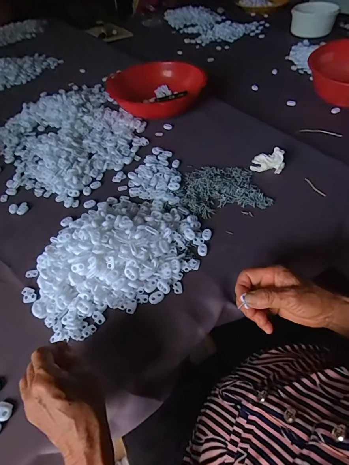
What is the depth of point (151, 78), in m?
0.709
